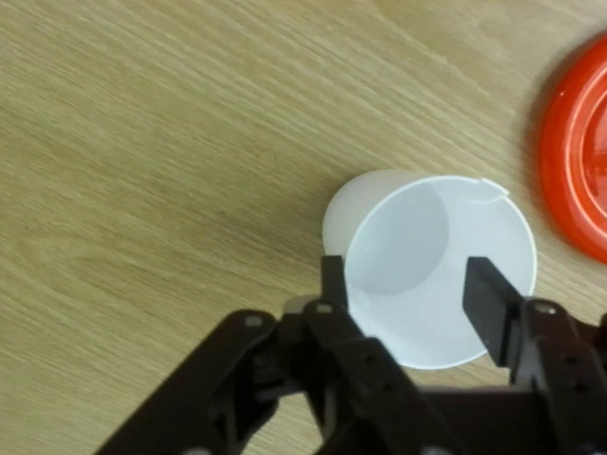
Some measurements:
- What's the camera depth reading for the mug at (x=401, y=234), in centimeters?
- Approximately 23.2 cm
- Estimate the camera's range to the surface at (x=583, y=122). (Unit: centimeters)
- Approximately 23.0 cm
- Give me the depth of the surface at (x=510, y=397). (Unit: centimeters)
- Approximately 9.3 cm
- What depth would a depth sensor at the camera report for the surface at (x=557, y=140), in centimeters?
- Approximately 23.1 cm
- What distance separates the mug at (x=401, y=234) from the surface at (x=583, y=122), in centimeters?
- Approximately 10.9 cm
- is the surface at (x=146, y=314) behind the surface at (x=354, y=361) depth-wise
(yes/no)
- Yes
- What's the range from the camera to the surface at (x=161, y=175), in centimeters?
- Approximately 24.0 cm
